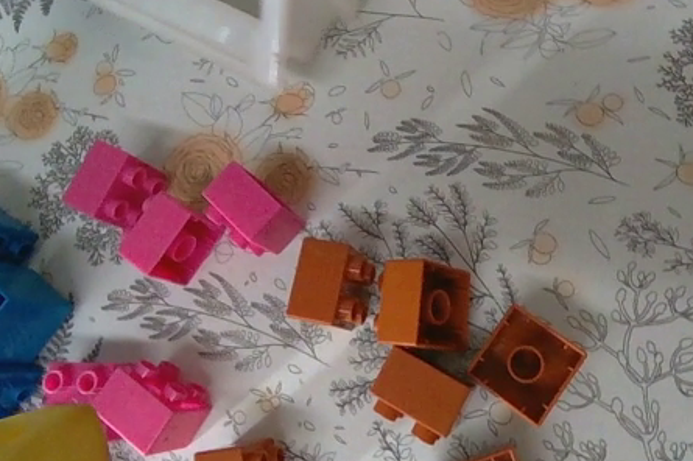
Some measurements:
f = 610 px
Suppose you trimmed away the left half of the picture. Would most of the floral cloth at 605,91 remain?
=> yes
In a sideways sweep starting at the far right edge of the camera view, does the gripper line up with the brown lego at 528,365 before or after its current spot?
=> before
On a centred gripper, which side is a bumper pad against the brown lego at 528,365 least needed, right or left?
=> left
